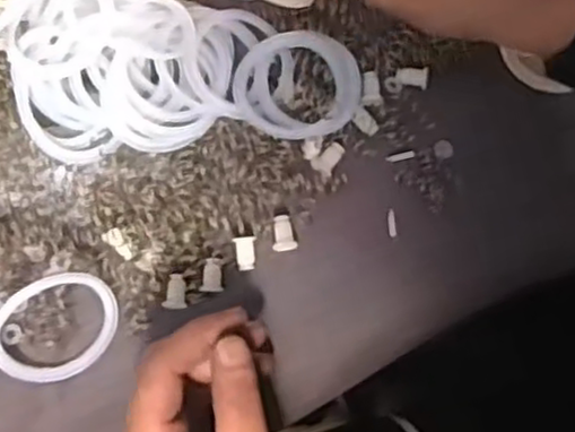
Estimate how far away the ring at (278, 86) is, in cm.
37.2
